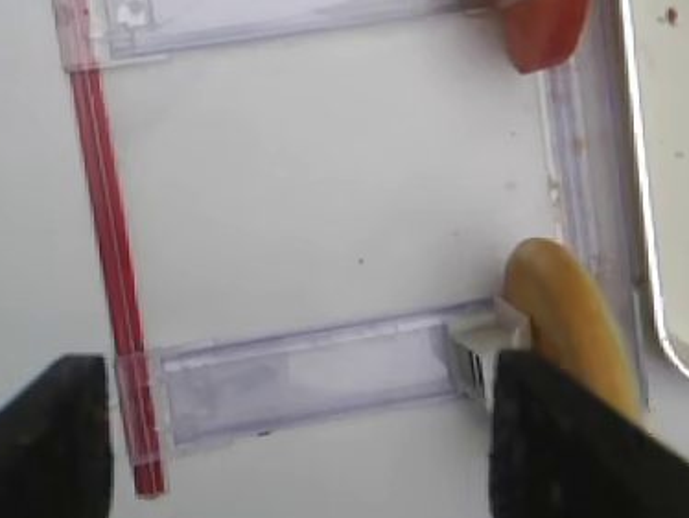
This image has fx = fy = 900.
Checking: how far is the surface at <336, 504> from the red strip at pixel <89, 161>? Reply in plain English. A straight line from the surface at <336, 504> to the red strip at pixel <89, 161> would be 15.5 centimeters long.
Checking: how far is the surface at <8, 410> from the surface at <93, 437>? Reply in plain English. A straight line from the surface at <8, 410> to the surface at <93, 437> would be 1.3 centimeters long.
Checking: how far is the surface at <249, 515> from the surface at <102, 83>? Reply in plain English. A straight line from the surface at <249, 515> to the surface at <102, 83> would be 16.6 centimeters long.
Checking: how far is the surface at <544, 45> from the surface at <37, 410>? Reply in plain English. A straight line from the surface at <544, 45> to the surface at <37, 410> would be 21.6 centimeters long.
What's the distance to the surface at <37, 410> from the camera position? Reply in plain English. The camera's distance to the surface at <37, 410> comes out to 9.8 centimeters.
is the surface at <8, 410> behind the red strip at pixel <89, 161> depth-wise
Return a boolean. False
How far does the surface at <336, 504> lie from the point of view of this shot? Reply in plain English. Along the camera's viewing axis, the surface at <336, 504> is 34.2 centimeters out.
